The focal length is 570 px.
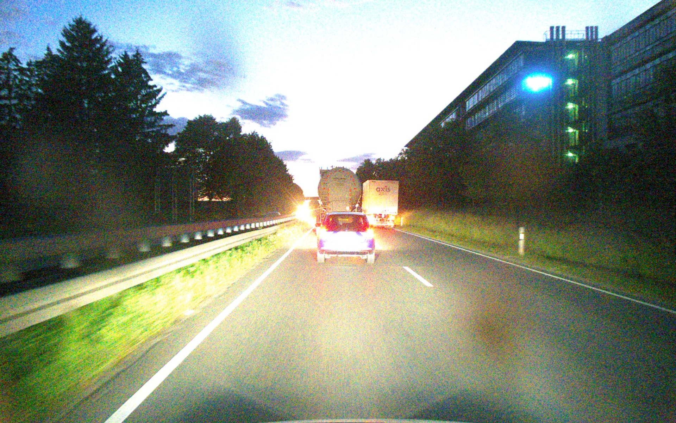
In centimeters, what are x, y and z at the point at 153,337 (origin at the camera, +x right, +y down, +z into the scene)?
(-218, 142, 653)

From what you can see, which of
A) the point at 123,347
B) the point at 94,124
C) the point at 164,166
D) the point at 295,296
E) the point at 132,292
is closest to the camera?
the point at 123,347

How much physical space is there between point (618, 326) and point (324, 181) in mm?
24140

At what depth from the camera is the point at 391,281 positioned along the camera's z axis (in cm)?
1237

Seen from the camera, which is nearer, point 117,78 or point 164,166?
point 117,78

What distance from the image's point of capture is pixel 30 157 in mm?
51113

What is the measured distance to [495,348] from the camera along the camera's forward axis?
6406 mm

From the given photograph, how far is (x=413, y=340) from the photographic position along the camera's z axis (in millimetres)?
6749

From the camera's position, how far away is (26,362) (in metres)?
5.01

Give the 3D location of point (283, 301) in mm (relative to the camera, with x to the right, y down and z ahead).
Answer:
(-990, 1472, 9436)

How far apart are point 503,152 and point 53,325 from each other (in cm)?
4914

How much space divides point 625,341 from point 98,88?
184 ft

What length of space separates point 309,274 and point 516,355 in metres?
7.68

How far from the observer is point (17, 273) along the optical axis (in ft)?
20.5

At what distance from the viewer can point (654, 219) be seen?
26.8 meters

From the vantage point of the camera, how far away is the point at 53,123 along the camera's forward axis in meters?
51.7

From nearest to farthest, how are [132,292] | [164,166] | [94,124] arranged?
[132,292]
[94,124]
[164,166]

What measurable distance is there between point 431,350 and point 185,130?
7563 centimetres

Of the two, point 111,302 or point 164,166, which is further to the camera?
point 164,166

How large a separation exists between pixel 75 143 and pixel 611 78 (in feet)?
173

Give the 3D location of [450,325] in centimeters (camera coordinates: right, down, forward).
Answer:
(143, 150, 763)

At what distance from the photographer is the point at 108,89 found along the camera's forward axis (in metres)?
55.2

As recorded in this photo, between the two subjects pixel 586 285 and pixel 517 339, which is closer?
pixel 517 339
